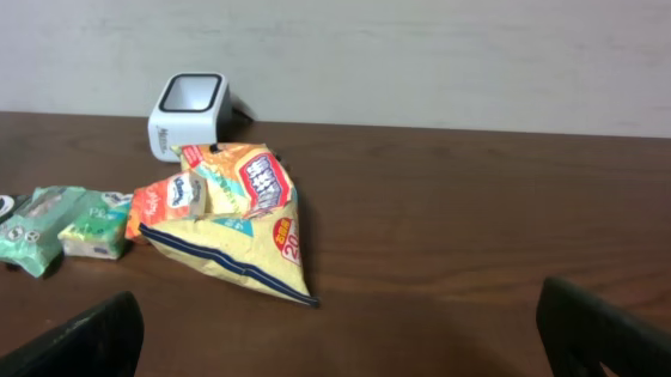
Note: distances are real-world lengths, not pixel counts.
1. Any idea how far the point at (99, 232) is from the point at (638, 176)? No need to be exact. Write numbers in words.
sixty centimetres
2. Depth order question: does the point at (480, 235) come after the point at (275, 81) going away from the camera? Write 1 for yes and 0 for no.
0
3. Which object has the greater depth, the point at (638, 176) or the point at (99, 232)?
the point at (638, 176)
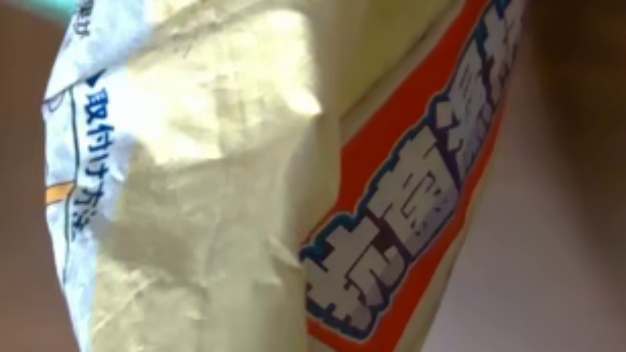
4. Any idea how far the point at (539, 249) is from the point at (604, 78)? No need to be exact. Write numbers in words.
six centimetres
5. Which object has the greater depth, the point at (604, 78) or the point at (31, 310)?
the point at (31, 310)
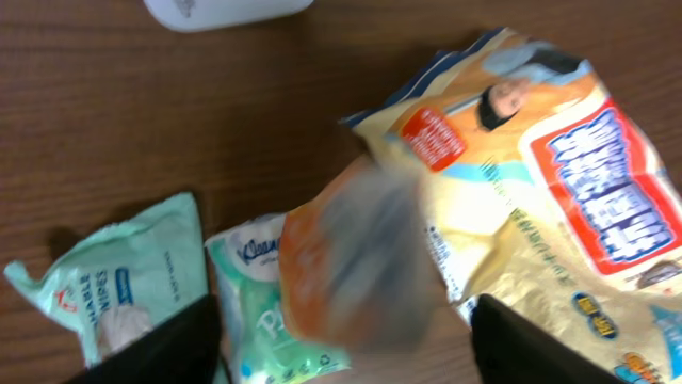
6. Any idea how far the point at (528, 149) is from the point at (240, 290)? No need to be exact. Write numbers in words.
fourteen centimetres
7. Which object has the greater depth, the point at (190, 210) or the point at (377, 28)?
the point at (377, 28)
